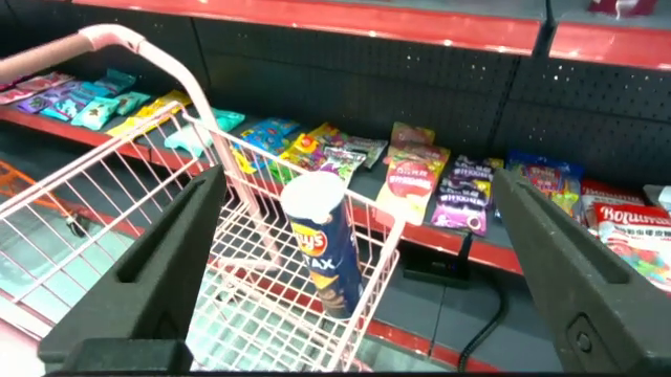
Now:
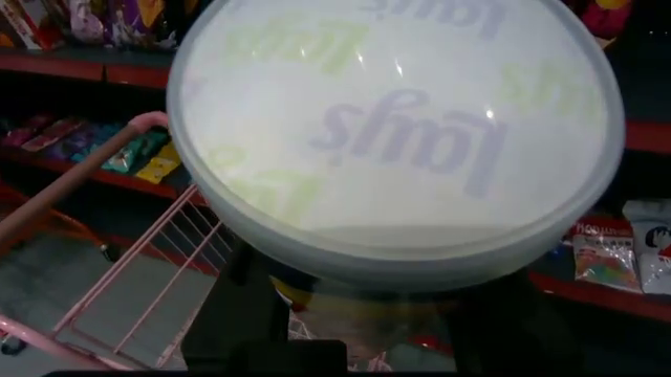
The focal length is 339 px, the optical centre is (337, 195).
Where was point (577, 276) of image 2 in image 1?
hidden
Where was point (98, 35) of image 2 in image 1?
out of view
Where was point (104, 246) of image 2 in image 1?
[71, 218]
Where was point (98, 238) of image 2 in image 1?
[64, 208]
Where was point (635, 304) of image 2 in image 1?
out of view
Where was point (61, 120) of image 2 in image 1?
[40, 77]
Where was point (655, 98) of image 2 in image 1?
out of view
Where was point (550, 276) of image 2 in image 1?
hidden
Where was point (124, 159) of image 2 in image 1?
[97, 116]
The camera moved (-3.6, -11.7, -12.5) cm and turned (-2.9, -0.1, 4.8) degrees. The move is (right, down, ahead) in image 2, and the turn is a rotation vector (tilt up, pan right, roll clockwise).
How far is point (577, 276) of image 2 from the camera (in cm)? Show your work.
Match in image 1: hidden, so can't triangulate
Depth ~ 75.2 cm
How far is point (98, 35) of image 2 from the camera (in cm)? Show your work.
Match in image 1: out of view, so can't triangulate
Depth ~ 84.9 cm
